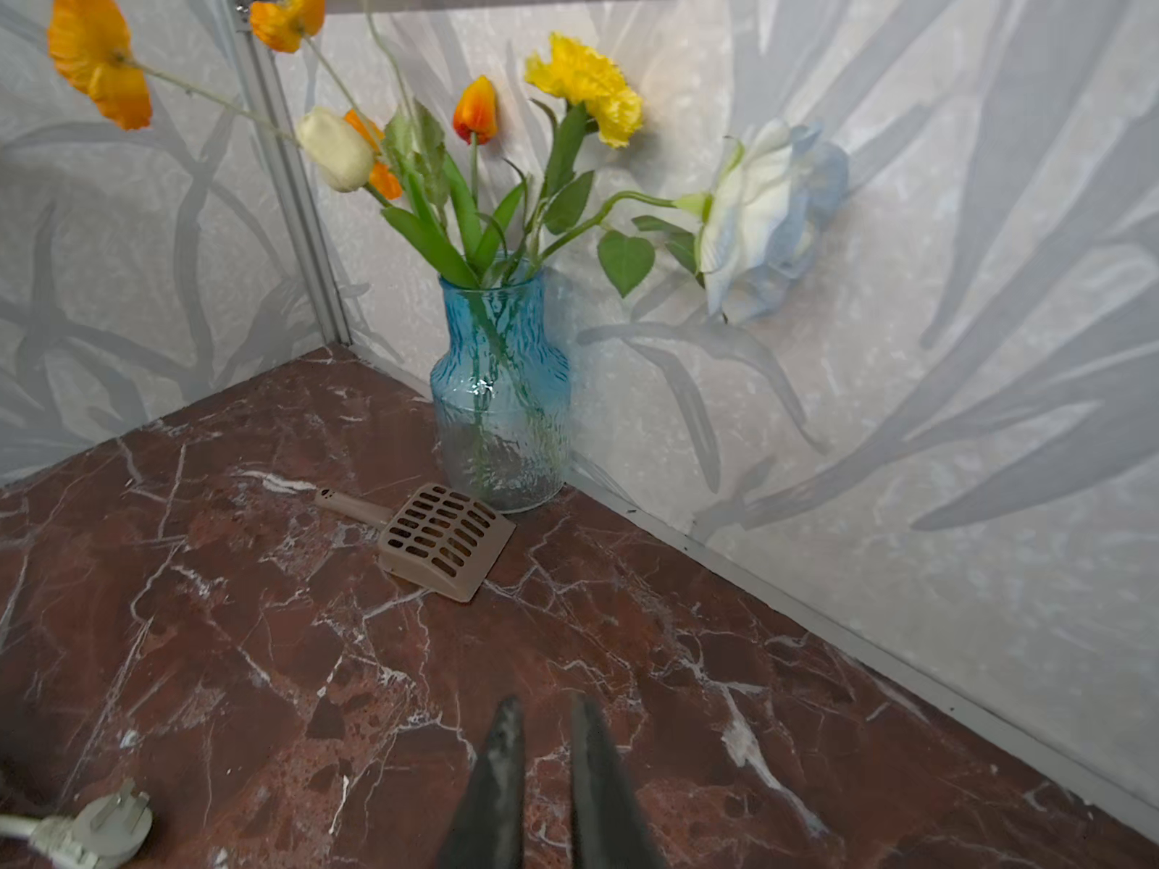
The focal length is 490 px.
Is the vase narrow enough to fit between fingers with a 7 centimetres opening? (Y/N) -> N.
where is the slotted scoop @ (441, 541) relative to the vase @ (499, 381) in camera left/right, up/down, forward/back terms? Use centimetres. Count right and down and forward as positive. -> (-4.8, +12.3, -0.1)
